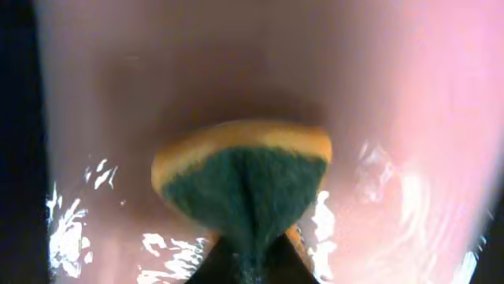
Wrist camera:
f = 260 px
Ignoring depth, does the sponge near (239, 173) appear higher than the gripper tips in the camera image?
yes
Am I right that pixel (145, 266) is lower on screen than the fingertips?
yes
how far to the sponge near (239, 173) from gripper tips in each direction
0.1in to the left, 1.2in up, 0.2in back
